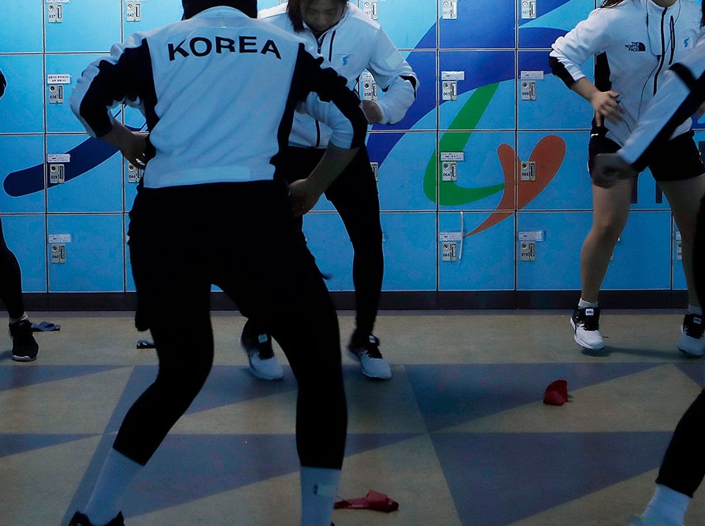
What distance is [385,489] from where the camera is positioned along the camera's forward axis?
11.0 feet

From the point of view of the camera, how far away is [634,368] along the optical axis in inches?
188

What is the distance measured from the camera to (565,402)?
4214 millimetres

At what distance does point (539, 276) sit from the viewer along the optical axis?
6.03m

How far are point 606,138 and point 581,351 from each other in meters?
0.89

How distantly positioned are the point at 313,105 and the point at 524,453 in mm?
1227

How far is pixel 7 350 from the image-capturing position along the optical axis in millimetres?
5013

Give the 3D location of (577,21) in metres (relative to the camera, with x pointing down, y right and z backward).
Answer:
(-1.20, 1.11, -5.91)

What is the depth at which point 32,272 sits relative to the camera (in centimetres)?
585

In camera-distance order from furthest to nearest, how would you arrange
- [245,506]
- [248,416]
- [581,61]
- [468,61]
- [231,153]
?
[468,61], [581,61], [248,416], [245,506], [231,153]

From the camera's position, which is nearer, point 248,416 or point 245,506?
point 245,506

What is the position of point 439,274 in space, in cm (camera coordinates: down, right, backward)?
(5, 42, -599)

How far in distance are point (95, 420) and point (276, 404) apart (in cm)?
63

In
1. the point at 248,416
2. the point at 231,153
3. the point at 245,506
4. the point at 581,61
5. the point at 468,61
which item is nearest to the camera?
the point at 231,153

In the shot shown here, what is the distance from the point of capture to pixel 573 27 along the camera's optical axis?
18.4 ft

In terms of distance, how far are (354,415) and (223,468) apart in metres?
0.70

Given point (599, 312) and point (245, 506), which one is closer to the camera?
point (245, 506)

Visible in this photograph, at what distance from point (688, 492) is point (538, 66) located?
11.5ft

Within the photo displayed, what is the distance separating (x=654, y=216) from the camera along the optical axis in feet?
19.8

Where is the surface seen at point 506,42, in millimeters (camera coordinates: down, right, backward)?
(-1088, 754, -5874)

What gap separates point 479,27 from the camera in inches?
231

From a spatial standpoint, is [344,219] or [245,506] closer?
[245,506]

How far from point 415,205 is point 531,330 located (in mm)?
883
